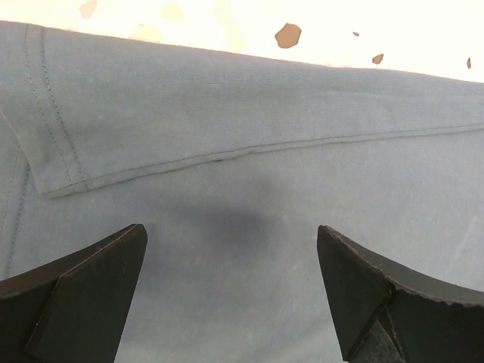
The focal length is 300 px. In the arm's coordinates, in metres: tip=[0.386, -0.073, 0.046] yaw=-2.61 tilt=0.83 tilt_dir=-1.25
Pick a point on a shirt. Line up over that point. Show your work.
Shirt: pixel (118, 128)
Going straight down, the gripper lands at: (220, 222)
Offset right in the image ~ -0.057 m
Offset up in the image ~ 0.053 m
Image right, in the arm's axes = (cos(yaw), sin(yaw)) = (cos(-2.61), sin(-2.61)) = (-0.862, -0.507)
Image up, in the arm's axes = (-sin(yaw), cos(yaw)) = (0.507, -0.862)
Move = offset right * image right + offset up * image up = -0.057 * (-0.862, -0.507) + 0.053 * (0.507, -0.862) = (0.076, -0.017) m
Target = tip + move = (0.386, -0.073) + (0.076, -0.017) = (0.462, -0.090) m
Distance to move = sqrt(0.076**2 + (-0.017)**2) = 0.078 m
Already lined up (within 0.02 m)? 0.078 >= 0.02, so no
